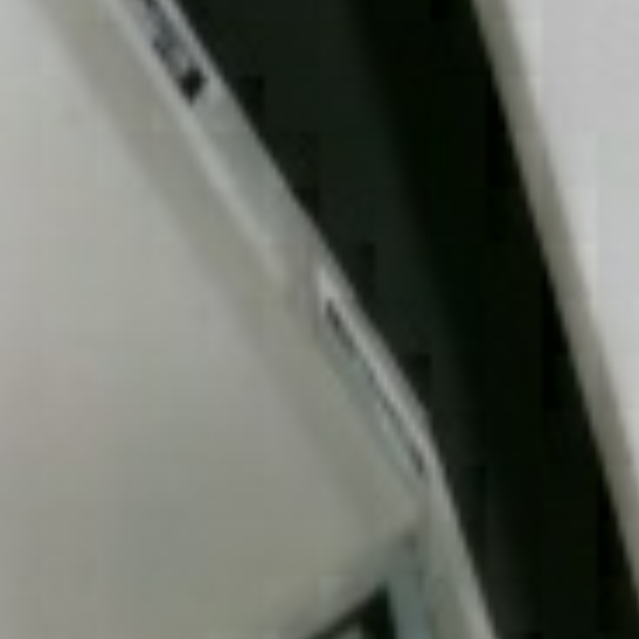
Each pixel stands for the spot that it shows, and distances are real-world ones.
**Straight-line distance, the spot at [510, 468] to the spot at [114, 72]? Reply in plain English.**
About 0.120 metres.

**Can you measure the spot at [468, 517] to the spot at [142, 531]? Reply in plain English.**
roughly 0.117 metres

**How far is it from the spot at [10, 128] over to the spot at [573, 24]? Reply in plain English.**
They're about 0.097 metres apart.

**Report the depth value at the spot at [10, 128]. Reply in plain English.**
Maybe 0.083 metres.

**Please report the distance between the lens and the spot at [114, 72]. Reply in plain English.**
Roughly 0.089 metres.

**So how far away from us is the spot at [573, 24] in this picture? Reply in plain English.**
Close to 0.158 metres.

**Pick the nearer of the spot at [142, 531] and the spot at [468, 517]. Reply in plain English.**
The spot at [142, 531] is nearer the lens.

**Distance of the spot at [454, 288] from the lens? Reply in plain English.**
The depth is 0.191 metres.

